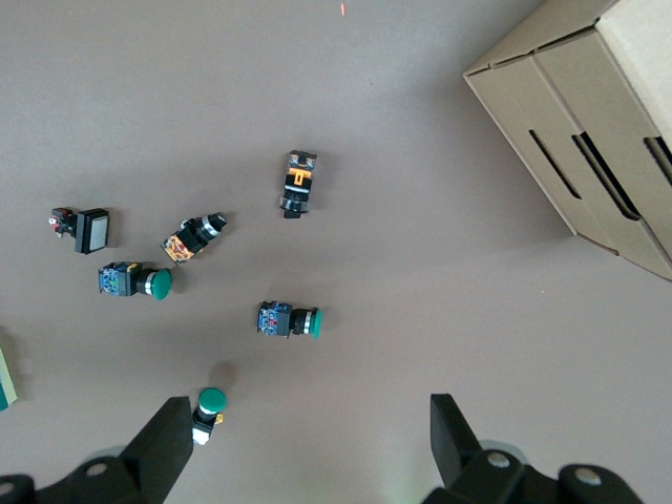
sensor-to-green push button @ (211,406) distance - 548 mm
estimated depth of point (448,480) - 124 mm
point (578,343) distance from viewpoint - 547 mm
point (458,18) or point (413,278) in front - point (458,18)
camera range gap point (209,61) over point (611,169) - 140 mm
point (146,198) depth - 490 mm
